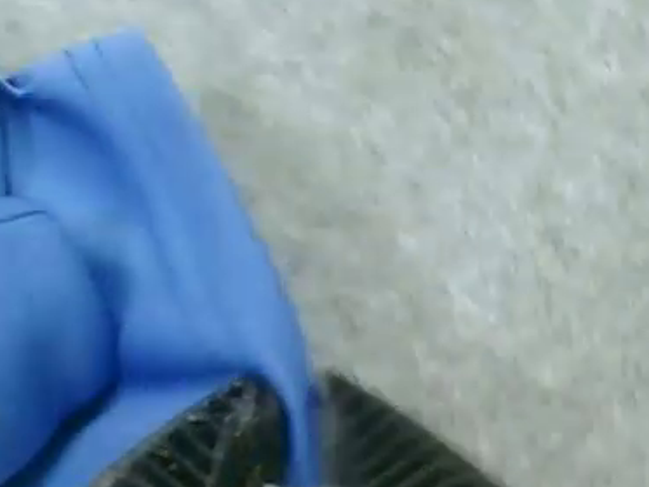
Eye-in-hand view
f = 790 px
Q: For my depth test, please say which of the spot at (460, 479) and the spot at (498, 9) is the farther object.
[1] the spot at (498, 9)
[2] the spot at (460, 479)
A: [1]
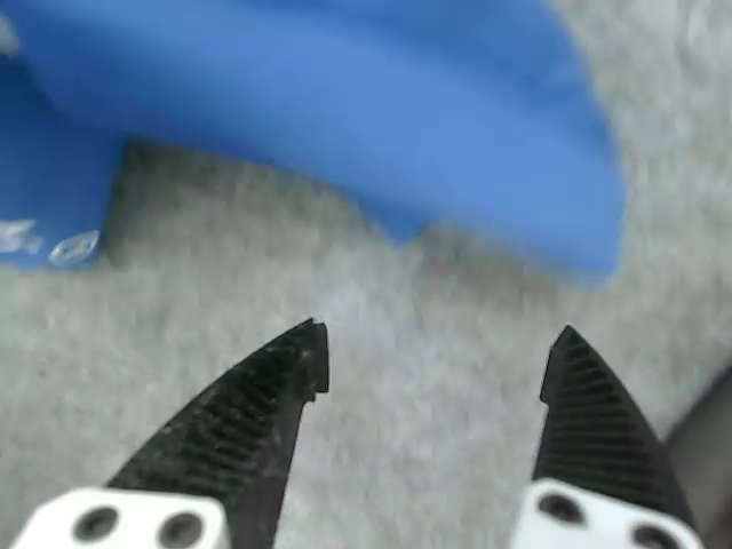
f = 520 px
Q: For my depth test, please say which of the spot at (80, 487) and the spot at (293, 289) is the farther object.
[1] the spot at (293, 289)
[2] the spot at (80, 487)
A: [2]
